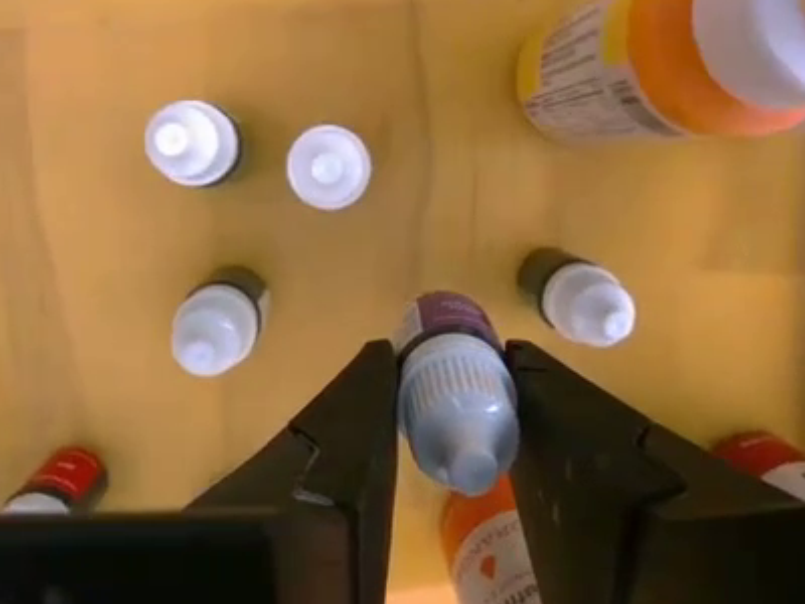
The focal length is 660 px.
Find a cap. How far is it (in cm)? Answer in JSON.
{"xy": [407, 375], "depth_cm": 9.5}
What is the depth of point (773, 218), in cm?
18.8
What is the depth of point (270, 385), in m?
0.181
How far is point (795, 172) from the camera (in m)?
0.186
